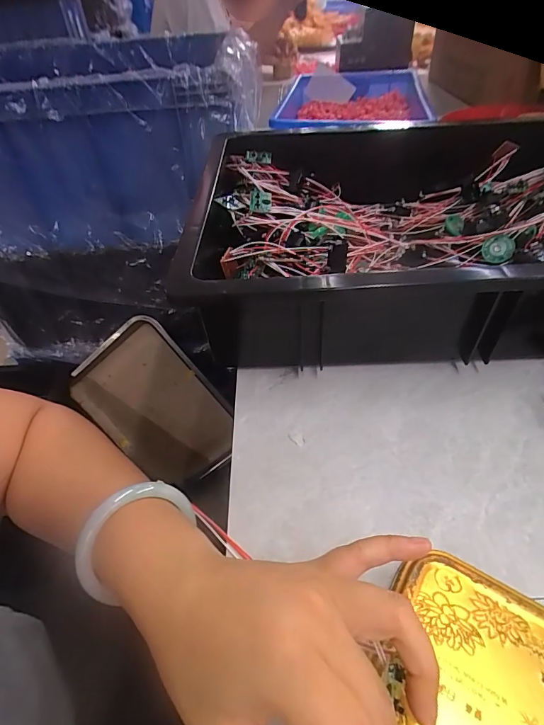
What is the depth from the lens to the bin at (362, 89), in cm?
67.3
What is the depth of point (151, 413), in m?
0.823
